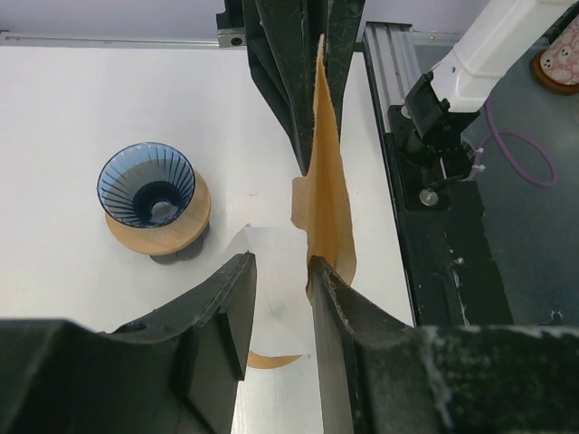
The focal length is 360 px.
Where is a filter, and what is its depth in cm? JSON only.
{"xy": [146, 185], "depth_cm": 41.6}
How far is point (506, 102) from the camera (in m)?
0.64
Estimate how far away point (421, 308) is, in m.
0.48
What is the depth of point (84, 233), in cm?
48.6
